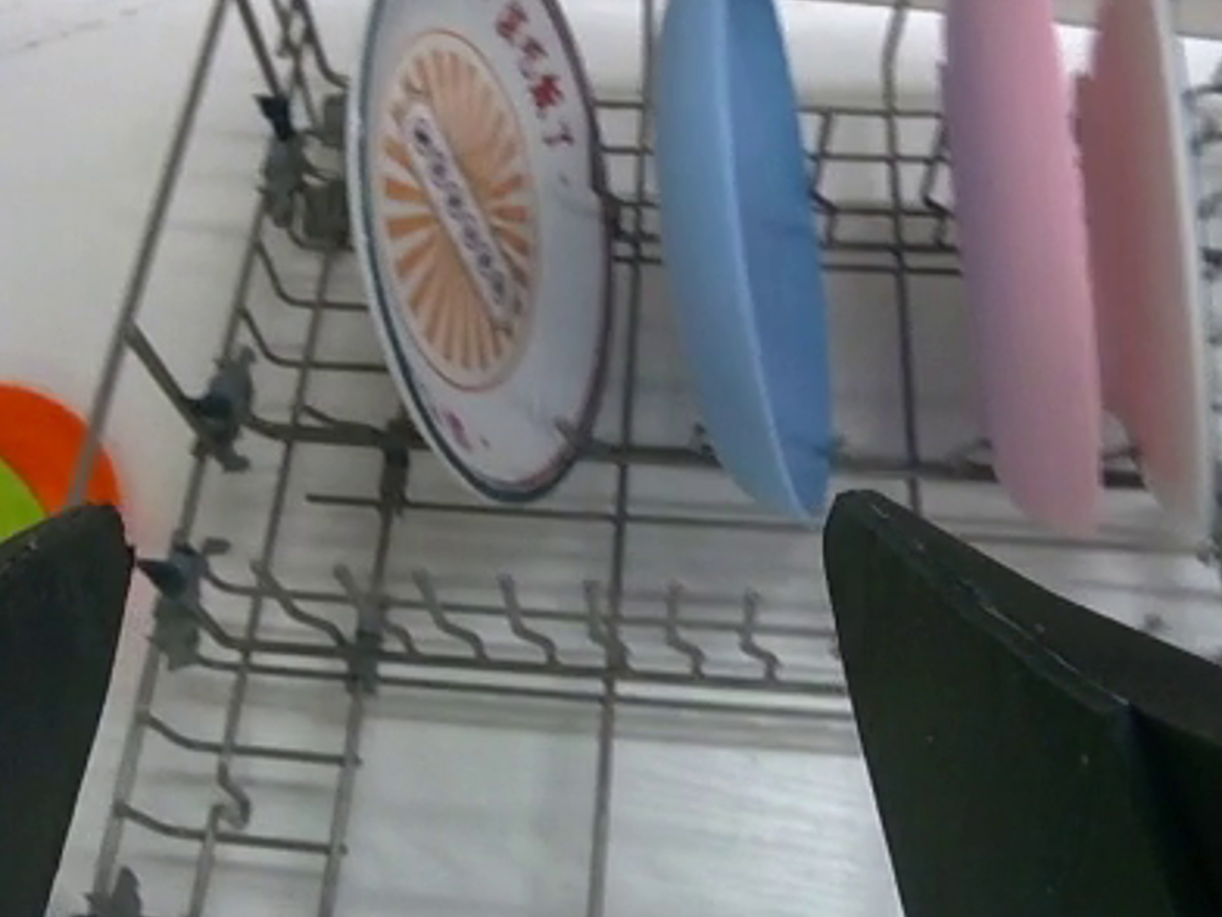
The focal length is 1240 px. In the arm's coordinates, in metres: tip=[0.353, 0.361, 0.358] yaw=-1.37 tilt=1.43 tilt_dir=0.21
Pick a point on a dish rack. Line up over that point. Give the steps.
Dish rack: at (494, 800)
Where the gripper would land: (592, 911)
Offset right in the image ~ -0.034 m
Offset up in the image ~ 0.039 m
Image right, in the arm's axes = (cos(yaw), sin(yaw)) = (cos(-1.37), sin(-1.37)) = (0.199, -0.980)
Image up, in the arm's axes = (-sin(yaw), cos(yaw)) = (0.980, 0.199)
Move = offset right * image right + offset up * image up = -0.034 * (0.199, -0.980) + 0.039 * (0.980, 0.199) = (0.031, 0.041) m
Goal = tip + move = (0.353, 0.361) + (0.031, 0.041) = (0.384, 0.402) m
Distance to move = sqrt(0.031**2 + 0.041**2) = 0.051 m
Lined up before moving (within 0.02 m)? 0.051 >= 0.02, so no
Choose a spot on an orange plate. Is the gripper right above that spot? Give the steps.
Orange plate: at (23, 425)
Where the gripper would land: (592, 911)
Offset right in the image ~ -0.237 m
Offset up in the image ~ 0.195 m
Image right, in the arm's axes = (cos(yaw), sin(yaw)) = (cos(-1.37), sin(-1.37)) = (0.199, -0.980)
Image up, in the arm's axes = (-sin(yaw), cos(yaw)) = (0.980, 0.199)
Move = offset right * image right + offset up * image up = -0.237 * (0.199, -0.980) + 0.195 * (0.980, 0.199) = (0.144, 0.271) m
Goal = tip + move = (0.353, 0.361) + (0.144, 0.271) = (0.497, 0.632) m
Distance to move = sqrt(0.144**2 + 0.271**2) = 0.307 m
Lined up (within 0.02 m)? 0.307 >= 0.02, so no
